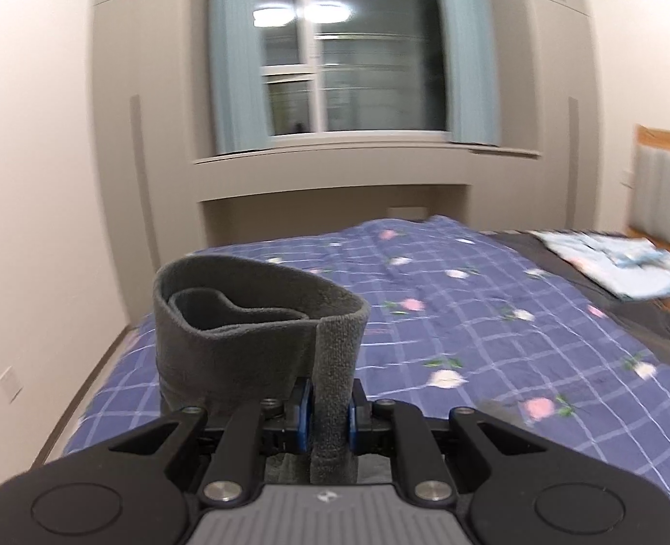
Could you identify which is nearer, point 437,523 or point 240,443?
point 437,523

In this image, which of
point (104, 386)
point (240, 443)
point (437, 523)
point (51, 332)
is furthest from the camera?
point (51, 332)

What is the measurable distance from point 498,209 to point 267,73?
5.303 ft

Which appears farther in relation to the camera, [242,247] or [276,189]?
[276,189]

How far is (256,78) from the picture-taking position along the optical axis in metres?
1.853

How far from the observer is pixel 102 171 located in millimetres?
1500

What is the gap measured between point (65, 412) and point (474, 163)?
2.234m

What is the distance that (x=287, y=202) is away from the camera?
1933 millimetres

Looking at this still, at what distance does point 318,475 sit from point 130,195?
1831 millimetres

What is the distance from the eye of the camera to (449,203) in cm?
193.3

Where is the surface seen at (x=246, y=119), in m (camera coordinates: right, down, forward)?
(-0.510, -0.900, 1.914)

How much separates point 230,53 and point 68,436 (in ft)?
6.956

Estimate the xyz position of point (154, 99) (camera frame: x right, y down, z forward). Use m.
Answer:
(-0.861, -0.851, 1.429)

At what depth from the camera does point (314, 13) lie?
194.5 cm

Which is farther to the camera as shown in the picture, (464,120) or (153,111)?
(464,120)

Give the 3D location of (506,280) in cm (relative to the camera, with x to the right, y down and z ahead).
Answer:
(40.4, 1.3, 77.7)

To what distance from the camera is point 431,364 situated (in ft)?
1.723

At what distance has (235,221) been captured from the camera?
1952mm

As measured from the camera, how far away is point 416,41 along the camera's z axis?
217.5 centimetres

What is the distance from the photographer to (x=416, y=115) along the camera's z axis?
7.708 feet

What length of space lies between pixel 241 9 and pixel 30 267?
71.26 inches

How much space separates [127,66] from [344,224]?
148.4 centimetres

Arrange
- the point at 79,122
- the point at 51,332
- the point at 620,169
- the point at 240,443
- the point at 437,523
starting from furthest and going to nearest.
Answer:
the point at 620,169 > the point at 79,122 > the point at 51,332 > the point at 240,443 > the point at 437,523
